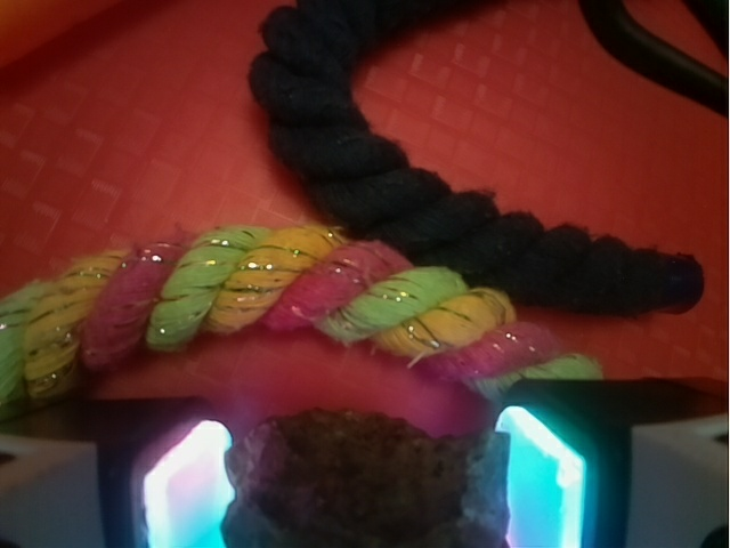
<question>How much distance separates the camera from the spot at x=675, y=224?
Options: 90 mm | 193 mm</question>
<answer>90 mm</answer>
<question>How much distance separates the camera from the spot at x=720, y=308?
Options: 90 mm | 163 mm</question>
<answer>90 mm</answer>
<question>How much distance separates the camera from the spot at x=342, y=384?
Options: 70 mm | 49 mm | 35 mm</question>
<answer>70 mm</answer>
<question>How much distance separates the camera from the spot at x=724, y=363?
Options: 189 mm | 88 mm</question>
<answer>88 mm</answer>
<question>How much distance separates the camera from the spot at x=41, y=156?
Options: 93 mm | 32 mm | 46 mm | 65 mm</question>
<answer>65 mm</answer>
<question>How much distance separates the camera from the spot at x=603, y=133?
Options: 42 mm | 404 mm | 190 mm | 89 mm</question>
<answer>89 mm</answer>
